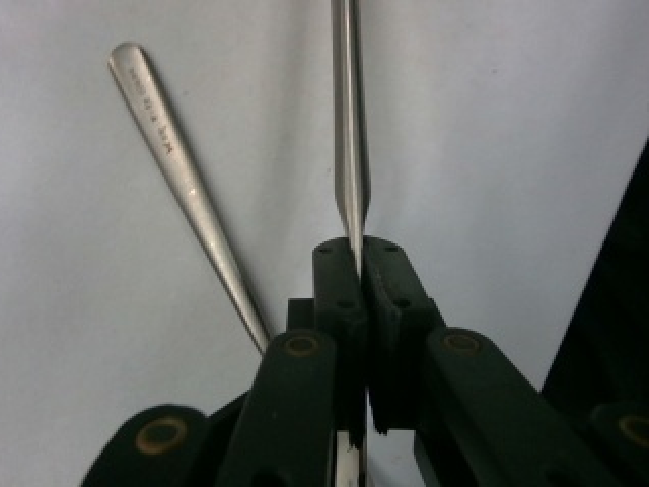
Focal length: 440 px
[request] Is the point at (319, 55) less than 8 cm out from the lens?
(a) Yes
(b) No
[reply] b
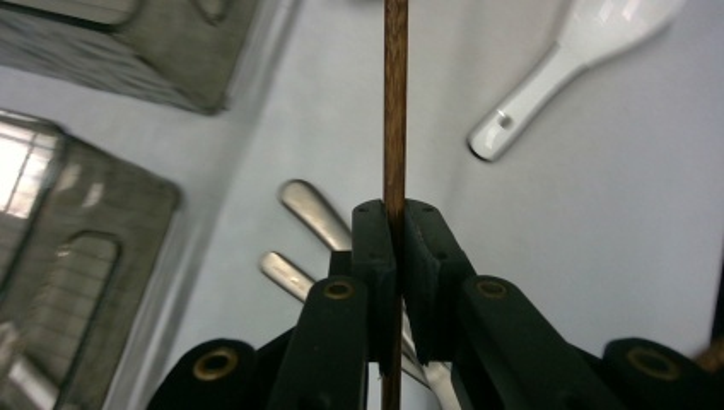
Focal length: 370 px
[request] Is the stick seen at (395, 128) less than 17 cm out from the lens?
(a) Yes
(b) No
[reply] a
